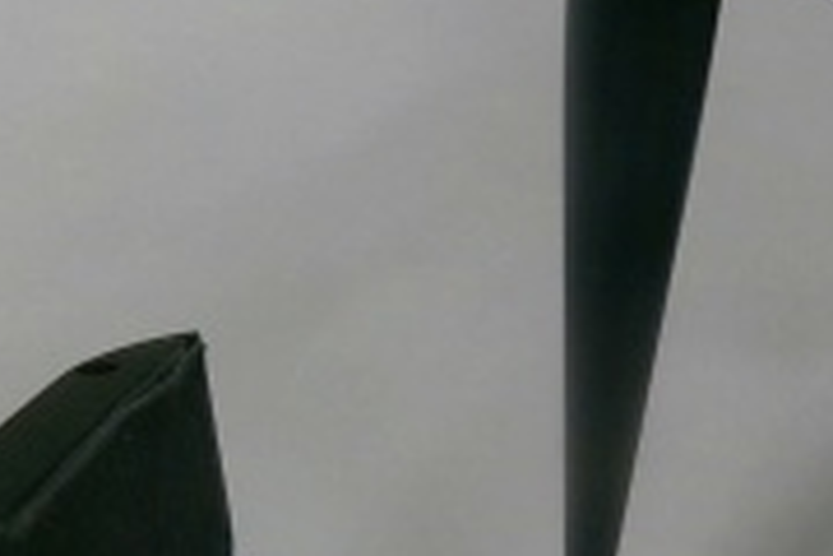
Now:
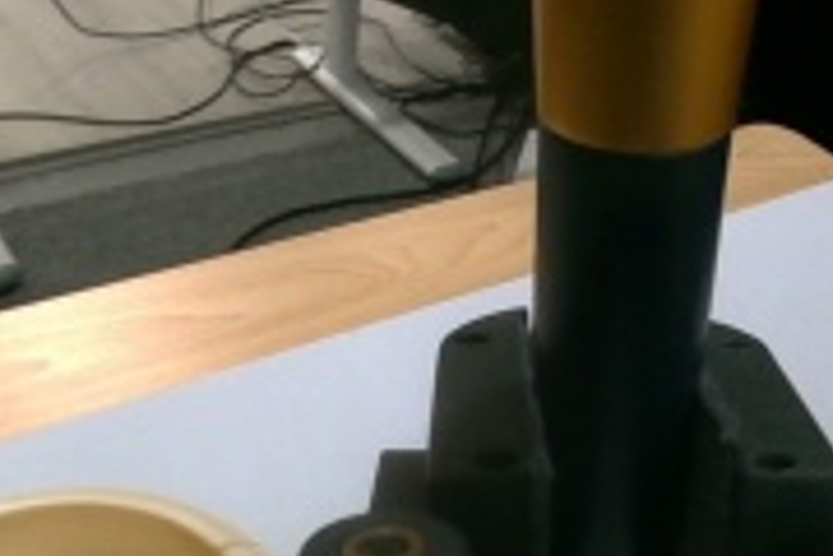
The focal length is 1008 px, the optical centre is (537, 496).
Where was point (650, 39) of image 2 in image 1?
moved
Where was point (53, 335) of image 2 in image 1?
out of view
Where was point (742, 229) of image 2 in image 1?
out of view
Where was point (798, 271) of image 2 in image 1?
out of view
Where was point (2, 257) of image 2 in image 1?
out of view
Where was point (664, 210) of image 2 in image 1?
moved
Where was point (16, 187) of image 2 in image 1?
out of view
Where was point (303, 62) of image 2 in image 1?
out of view
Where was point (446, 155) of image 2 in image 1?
out of view
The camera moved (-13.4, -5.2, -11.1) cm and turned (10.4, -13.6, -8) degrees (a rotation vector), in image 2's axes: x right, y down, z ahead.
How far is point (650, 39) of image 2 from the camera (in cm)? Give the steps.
In image 1: it moved, so can't triangulate
Depth: about 7.5 cm
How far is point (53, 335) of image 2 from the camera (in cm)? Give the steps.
In image 1: out of view, so can't triangulate
Depth: about 42.7 cm
